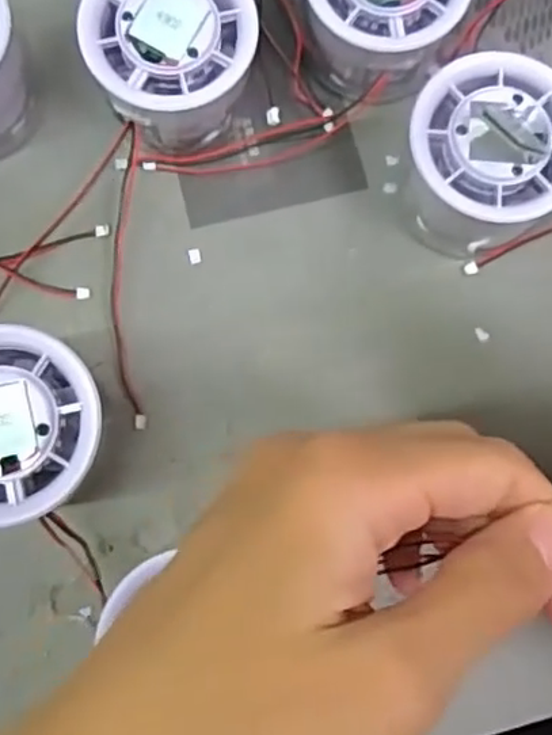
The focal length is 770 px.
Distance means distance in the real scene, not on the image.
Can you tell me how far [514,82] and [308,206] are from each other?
8.8cm

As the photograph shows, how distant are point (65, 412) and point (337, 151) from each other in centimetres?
14.5

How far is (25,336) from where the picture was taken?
0.23 meters

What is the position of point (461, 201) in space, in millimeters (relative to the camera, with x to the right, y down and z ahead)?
(60, -54, 245)

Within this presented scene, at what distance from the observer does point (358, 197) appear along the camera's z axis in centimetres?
29.5

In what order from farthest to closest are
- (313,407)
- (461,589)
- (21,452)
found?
(313,407) > (21,452) > (461,589)

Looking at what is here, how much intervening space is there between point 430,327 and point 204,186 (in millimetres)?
102

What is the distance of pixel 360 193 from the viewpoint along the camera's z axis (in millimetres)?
295

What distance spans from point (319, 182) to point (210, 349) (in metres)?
0.08

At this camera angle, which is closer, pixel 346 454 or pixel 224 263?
pixel 346 454

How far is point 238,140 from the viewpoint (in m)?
0.30

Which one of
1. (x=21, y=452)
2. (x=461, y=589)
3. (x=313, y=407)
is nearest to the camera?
(x=461, y=589)

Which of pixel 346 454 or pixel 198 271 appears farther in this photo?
pixel 198 271

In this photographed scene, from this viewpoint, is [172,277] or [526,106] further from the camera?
[172,277]

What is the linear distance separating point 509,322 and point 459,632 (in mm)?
163

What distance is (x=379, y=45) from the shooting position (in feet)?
0.83

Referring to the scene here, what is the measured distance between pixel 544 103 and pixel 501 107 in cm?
1.5

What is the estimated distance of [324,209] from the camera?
29.5 centimetres

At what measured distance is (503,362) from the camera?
0.29 meters

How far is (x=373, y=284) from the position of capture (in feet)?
0.95

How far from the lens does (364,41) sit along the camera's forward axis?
252mm

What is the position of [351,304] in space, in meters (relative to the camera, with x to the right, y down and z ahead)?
(0.029, -0.024, 0.290)

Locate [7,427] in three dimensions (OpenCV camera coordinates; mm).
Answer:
(-79, 17, 232)
